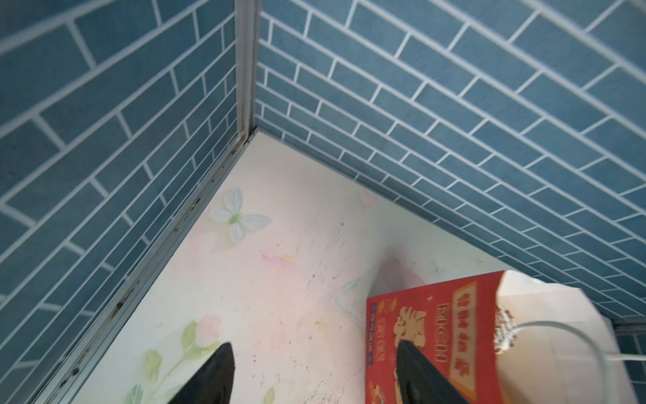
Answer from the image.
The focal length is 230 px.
**Question:** what's the real distance the point at column 51, row 278 to the point at column 235, row 293
Tell me briefly.
**Answer:** Estimated: 226 mm.

**Question:** Report the depth value at the point at column 374, row 320. Tell me briefly.
**Answer:** It's 421 mm away.

**Question:** is the point at column 51, row 278 nearer to camera compared to the point at column 490, row 21
Yes or no?
**Answer:** yes

**Question:** the depth at the point at column 510, row 383? Tell me briefly.
**Answer:** The depth is 290 mm.

**Question:** Find the distance between the point at column 500, row 260 and the camera. Tell me briefly.
**Answer:** I'd say 618 mm.

**Question:** distance from camera to the point at column 235, row 293? Tell me briefly.
**Answer:** The camera is 408 mm from the point at column 235, row 293.

